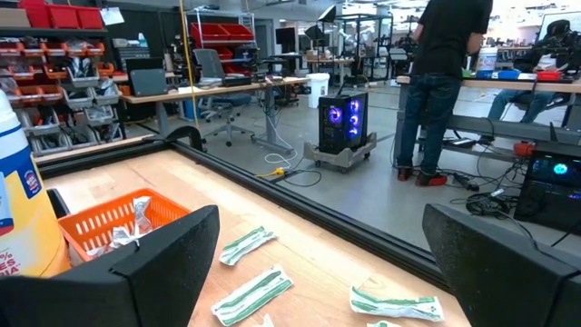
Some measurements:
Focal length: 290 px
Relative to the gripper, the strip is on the left.
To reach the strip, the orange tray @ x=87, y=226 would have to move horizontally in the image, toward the right.
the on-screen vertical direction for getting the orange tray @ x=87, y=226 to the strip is down
